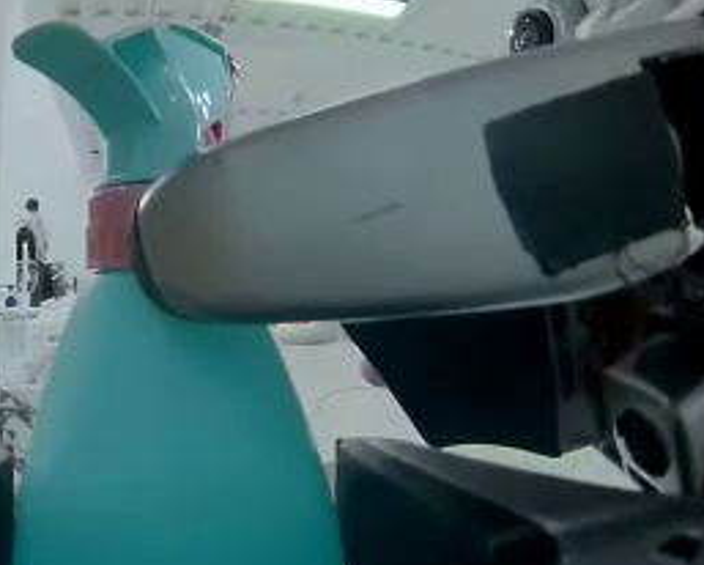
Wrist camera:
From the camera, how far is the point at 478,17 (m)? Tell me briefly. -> Somewhere near 3.22 m.
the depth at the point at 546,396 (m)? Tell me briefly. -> Around 0.12 m.
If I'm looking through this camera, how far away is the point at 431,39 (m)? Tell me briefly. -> Maybe 3.54 m.
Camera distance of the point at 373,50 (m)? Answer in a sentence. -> The depth is 3.43 m.
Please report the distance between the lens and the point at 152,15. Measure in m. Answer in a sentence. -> It's 2.36 m away.
